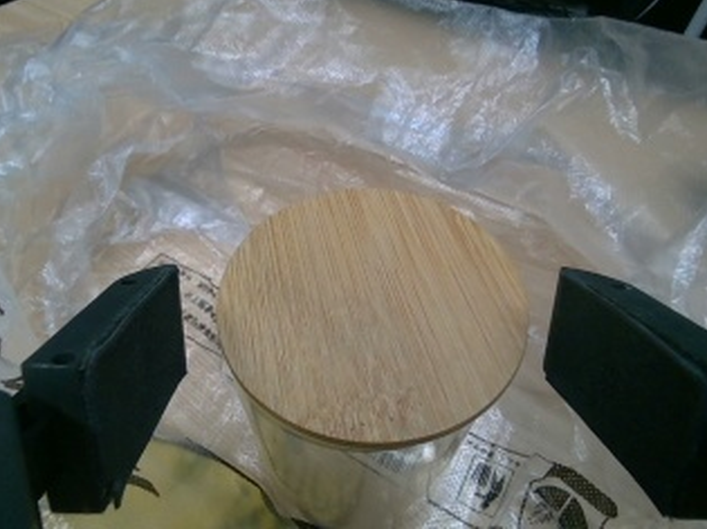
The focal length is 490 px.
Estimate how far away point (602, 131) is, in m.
0.152
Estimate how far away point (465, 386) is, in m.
0.092
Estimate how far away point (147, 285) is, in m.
0.085
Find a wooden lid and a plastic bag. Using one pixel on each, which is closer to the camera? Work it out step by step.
Wooden lid: at (373, 305), depth ≈ 10.4 cm
Plastic bag: at (77, 160), depth ≈ 20.7 cm
Depths: 10.4 < 20.7
Closer: wooden lid
